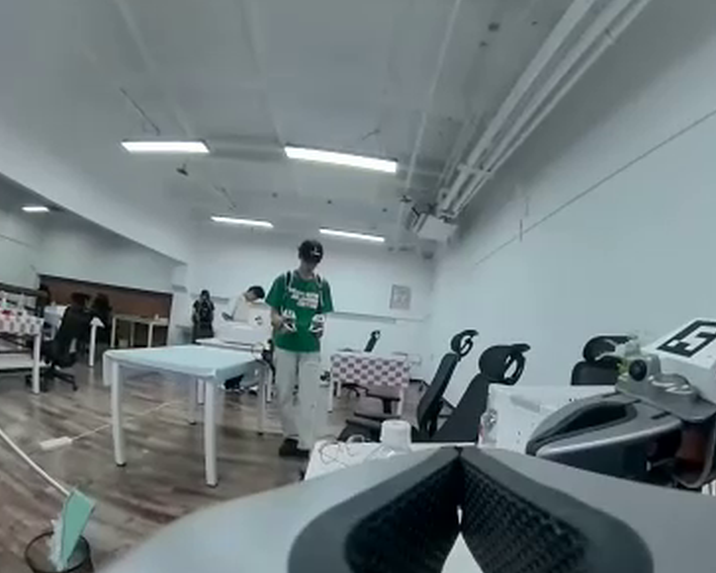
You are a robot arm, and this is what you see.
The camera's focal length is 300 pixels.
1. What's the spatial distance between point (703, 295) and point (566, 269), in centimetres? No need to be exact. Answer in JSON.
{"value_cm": 111}
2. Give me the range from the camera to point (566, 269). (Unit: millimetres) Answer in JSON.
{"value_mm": 1802}
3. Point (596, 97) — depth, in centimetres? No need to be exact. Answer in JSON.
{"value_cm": 152}
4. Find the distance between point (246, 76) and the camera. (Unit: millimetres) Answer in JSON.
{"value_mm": 3195}
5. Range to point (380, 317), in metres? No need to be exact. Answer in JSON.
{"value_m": 6.04}
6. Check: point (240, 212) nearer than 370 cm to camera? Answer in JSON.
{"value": false}
